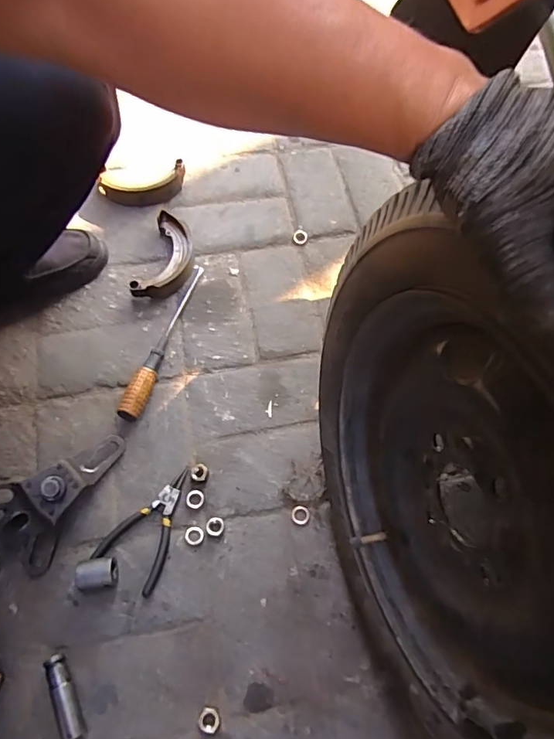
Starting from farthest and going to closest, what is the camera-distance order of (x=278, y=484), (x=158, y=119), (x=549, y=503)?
1. (x=158, y=119)
2. (x=278, y=484)
3. (x=549, y=503)

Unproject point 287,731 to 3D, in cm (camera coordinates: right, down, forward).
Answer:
(1.1, 36.9, 51.0)

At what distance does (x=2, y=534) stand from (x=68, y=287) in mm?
333

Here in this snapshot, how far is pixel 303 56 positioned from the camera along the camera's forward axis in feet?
0.76

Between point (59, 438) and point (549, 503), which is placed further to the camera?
point (59, 438)

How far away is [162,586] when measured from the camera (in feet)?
1.85

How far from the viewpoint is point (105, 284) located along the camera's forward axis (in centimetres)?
73.0

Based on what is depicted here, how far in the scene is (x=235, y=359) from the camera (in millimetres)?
691

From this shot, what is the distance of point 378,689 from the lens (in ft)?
1.73

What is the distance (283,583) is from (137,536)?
7.00 inches

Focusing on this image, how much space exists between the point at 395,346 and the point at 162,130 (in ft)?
2.05

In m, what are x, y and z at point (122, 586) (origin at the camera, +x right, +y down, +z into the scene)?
(-0.173, 0.243, 0.561)

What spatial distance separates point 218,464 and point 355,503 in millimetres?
186

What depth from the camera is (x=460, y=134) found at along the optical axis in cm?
22.5

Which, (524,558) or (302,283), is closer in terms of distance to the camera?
(524,558)

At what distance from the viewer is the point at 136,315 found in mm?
715

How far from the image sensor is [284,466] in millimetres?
626

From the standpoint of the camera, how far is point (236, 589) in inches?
22.38

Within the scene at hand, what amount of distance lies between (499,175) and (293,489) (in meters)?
0.46

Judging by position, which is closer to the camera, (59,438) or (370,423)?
(370,423)

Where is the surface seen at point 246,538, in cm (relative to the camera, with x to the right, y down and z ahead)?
(-3.6, 20.0, 59.5)

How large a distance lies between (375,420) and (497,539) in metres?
0.17

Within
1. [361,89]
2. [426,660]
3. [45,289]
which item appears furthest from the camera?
[45,289]
